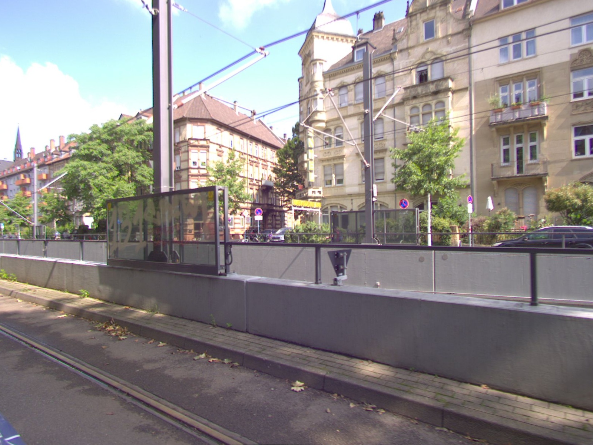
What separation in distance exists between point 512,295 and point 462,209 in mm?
18412

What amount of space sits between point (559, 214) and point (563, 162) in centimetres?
326

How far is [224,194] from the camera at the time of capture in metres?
4.91

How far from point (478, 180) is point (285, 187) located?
108 feet

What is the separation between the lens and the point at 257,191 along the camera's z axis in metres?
59.8

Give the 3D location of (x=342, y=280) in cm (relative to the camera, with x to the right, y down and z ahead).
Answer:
(155, 192, 1274)

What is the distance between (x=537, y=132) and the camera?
2579 cm

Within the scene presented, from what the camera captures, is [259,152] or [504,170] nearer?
[504,170]

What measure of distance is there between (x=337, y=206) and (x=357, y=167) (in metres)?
3.90

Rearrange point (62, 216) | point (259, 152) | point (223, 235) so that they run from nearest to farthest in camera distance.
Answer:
point (223, 235) < point (62, 216) < point (259, 152)

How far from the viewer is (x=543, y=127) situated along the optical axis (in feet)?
83.0

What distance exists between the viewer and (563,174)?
24954 millimetres

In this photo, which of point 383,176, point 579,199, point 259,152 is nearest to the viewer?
point 579,199

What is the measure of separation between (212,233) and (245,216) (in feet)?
118

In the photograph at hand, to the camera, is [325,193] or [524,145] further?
[325,193]

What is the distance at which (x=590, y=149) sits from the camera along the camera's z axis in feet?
80.1

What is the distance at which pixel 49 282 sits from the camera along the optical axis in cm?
817

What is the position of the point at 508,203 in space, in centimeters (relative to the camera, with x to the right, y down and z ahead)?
(1491, -133, 2697)

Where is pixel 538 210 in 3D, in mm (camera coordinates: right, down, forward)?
(16187, -770, 25768)

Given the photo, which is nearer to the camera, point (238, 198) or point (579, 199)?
point (579, 199)

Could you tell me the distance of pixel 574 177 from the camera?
24657 mm

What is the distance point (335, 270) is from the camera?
12.9 metres

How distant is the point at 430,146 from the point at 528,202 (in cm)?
1141
